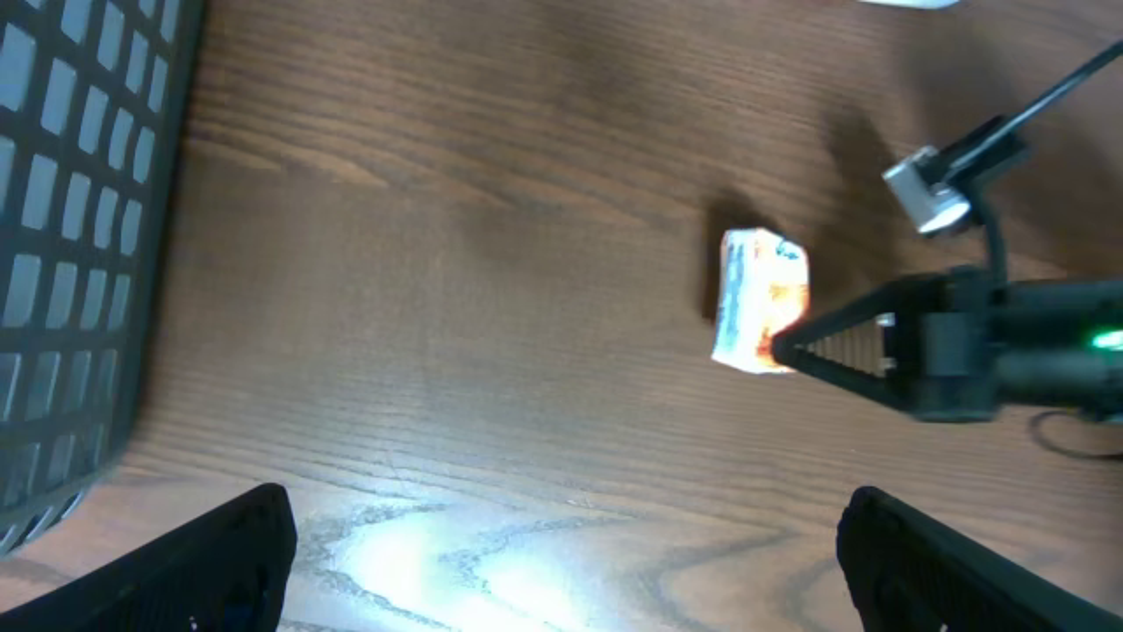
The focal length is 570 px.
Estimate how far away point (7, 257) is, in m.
0.192
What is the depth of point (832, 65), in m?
0.388
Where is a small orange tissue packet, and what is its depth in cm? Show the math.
Pixel: (762, 299)
Endpoints: (756, 373), (768, 231)
Span in the image = sqrt((768 - 756)**2 + (373 - 231)**2) = 143 px
Actual span ~ 8.2 cm
Depth = focal length * actual span / span in the image = 570 * 8.2 / 143 = 32.7 cm
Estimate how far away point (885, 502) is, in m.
0.085
